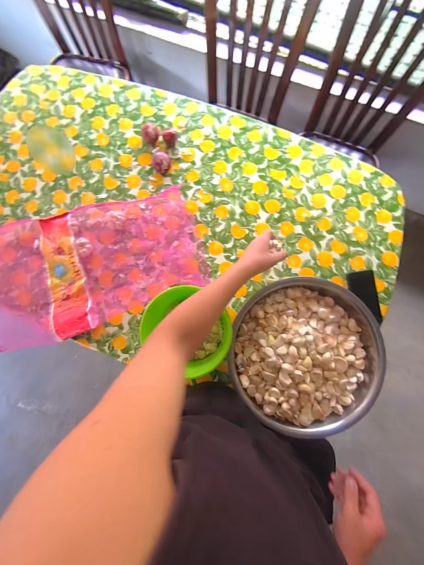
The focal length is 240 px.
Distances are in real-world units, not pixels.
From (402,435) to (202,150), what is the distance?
5.850 feet

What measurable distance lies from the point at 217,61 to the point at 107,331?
3.723ft

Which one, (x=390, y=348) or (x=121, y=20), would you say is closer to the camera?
(x=121, y=20)

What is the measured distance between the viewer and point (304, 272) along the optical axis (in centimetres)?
73.6

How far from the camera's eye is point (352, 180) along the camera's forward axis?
2.495 feet

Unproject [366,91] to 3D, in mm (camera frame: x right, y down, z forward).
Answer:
(597, -737, 938)

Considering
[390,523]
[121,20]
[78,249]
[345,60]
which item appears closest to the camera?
[78,249]

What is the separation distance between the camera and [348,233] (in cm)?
74.4

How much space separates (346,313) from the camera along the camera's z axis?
62.4cm

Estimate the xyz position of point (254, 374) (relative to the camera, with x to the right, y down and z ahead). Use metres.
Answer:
(0.105, 0.227, 0.599)

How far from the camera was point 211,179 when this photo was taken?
779 mm

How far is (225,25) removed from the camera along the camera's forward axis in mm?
885

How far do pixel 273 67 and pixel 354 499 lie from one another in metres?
1.324

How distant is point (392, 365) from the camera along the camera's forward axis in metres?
1.450

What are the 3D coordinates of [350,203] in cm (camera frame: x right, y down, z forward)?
(43.4, -24.6, 76.2)

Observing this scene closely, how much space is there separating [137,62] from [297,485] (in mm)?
1750

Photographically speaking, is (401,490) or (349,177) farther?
(401,490)

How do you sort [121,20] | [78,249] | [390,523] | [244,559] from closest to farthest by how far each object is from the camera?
[244,559], [78,249], [121,20], [390,523]

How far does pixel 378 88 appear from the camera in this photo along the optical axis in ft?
3.014

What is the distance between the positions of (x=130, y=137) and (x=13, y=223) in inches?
18.16

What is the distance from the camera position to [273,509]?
0.250 metres

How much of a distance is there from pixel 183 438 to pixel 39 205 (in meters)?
0.843
